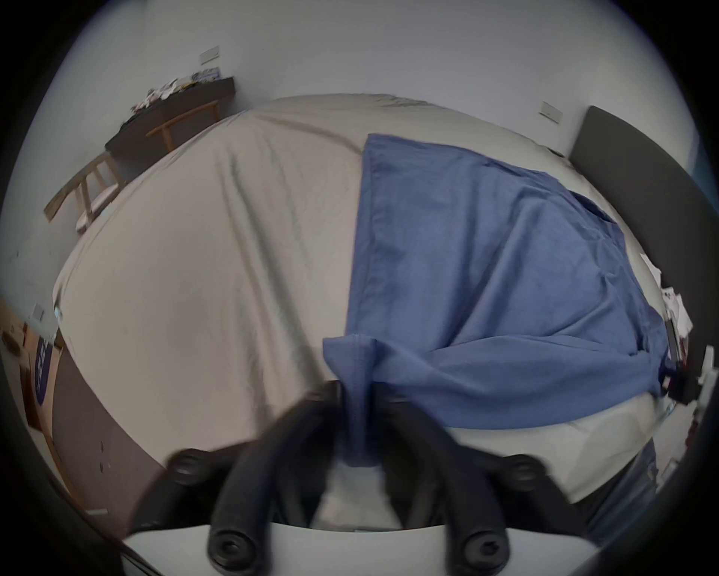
Query: distance from camera to the point at x=455, y=306 (cm)? Answer in JSON.
Result: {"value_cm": 16.3}
Query: How far is the point at x=476, y=263 located from the point at x=324, y=125 (cm)? Answer in JSON.
Result: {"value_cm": 49.0}
Query: Which one is closer up, the point at x=234, y=209 or the point at x=376, y=153? Answer in JSON.
Result: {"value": "point at x=234, y=209"}
Query: What's the depth to the point at x=476, y=263 (cm)? Answer in JSON.
Result: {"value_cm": 18.4}
Query: What is the depth value of the point at x=324, y=125 (cm)? Answer in JSON.
Result: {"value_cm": 42.1}
